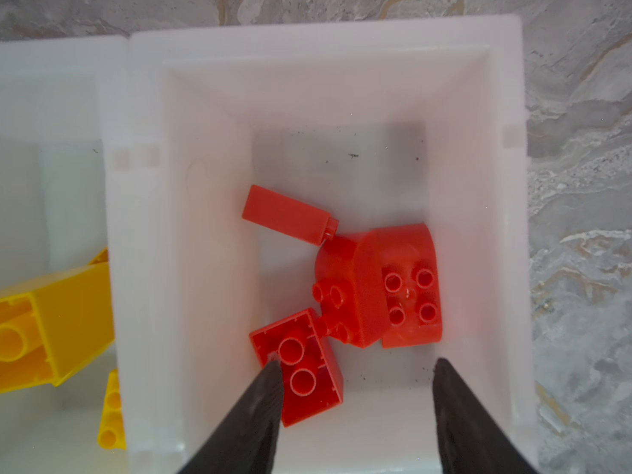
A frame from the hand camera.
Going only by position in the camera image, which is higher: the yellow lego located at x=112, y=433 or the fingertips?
The fingertips.
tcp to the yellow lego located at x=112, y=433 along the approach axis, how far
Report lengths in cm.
1.3 centimeters.
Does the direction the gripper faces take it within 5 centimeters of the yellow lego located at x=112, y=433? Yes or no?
No.
